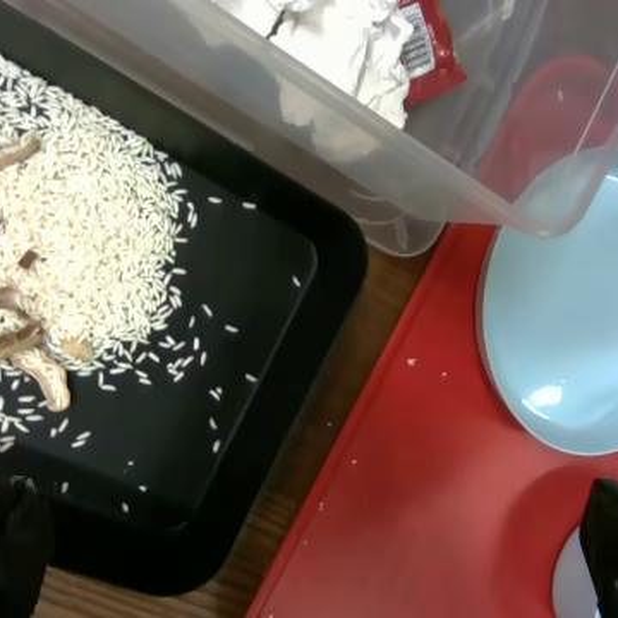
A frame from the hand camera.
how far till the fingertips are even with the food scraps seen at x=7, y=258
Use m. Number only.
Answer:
0.150
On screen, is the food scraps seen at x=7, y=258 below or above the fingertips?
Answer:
above
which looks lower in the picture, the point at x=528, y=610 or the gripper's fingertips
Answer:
the point at x=528, y=610
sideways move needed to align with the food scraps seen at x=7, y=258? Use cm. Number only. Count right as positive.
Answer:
-13.1
